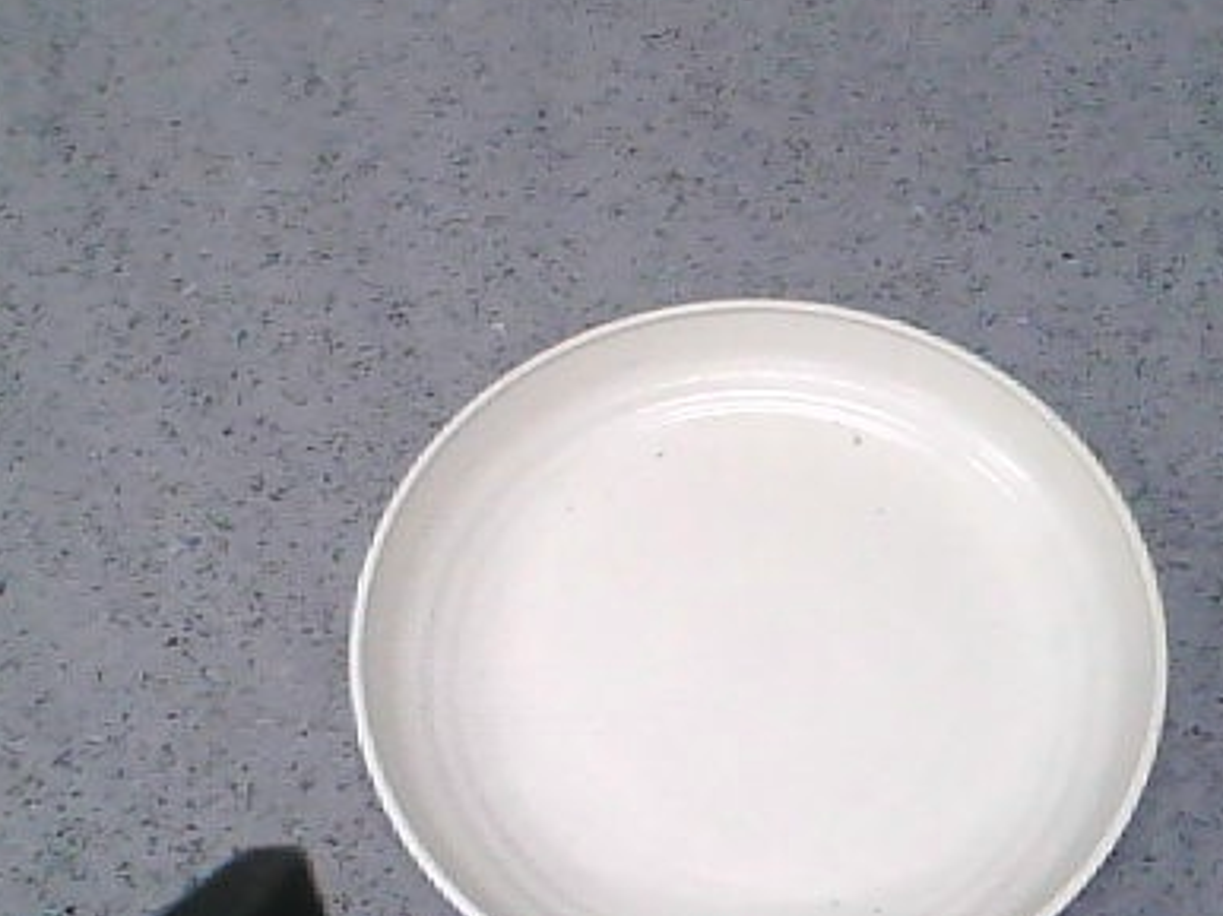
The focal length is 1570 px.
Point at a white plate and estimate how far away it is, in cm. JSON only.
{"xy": [761, 657], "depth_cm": 39.7}
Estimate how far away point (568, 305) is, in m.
0.464
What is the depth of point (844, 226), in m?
0.487
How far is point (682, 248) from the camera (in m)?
0.478
